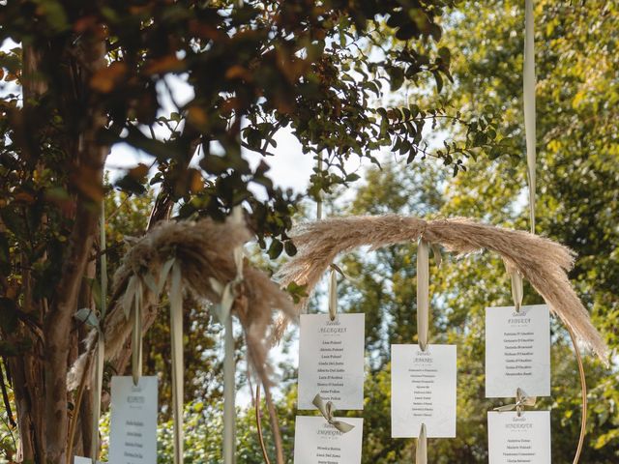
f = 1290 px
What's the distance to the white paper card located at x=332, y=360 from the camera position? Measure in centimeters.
281.4 cm.
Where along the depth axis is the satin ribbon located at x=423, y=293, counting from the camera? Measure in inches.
115.4 in.
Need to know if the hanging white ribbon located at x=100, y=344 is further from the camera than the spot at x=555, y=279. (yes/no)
No.
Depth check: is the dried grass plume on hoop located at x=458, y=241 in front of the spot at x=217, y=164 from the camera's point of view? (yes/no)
No.
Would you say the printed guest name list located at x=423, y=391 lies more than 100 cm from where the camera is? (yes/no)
Yes.
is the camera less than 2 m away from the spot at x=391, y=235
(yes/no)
No.
